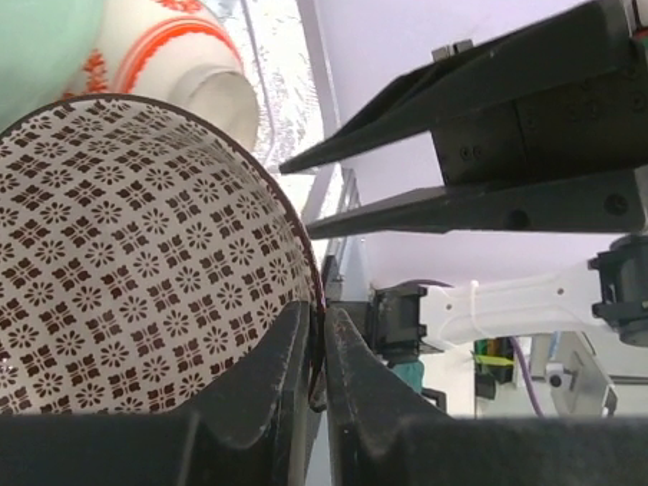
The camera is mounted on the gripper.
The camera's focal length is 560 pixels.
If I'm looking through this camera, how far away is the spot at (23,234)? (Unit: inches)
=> ~7.0in.
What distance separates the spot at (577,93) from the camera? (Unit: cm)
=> ~19.3cm.
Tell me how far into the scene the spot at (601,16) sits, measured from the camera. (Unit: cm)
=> ~16.7cm.
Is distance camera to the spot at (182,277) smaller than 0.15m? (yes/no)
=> No.
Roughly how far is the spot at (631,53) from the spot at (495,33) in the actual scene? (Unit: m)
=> ~0.594m.
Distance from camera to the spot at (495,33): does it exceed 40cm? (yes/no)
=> Yes.
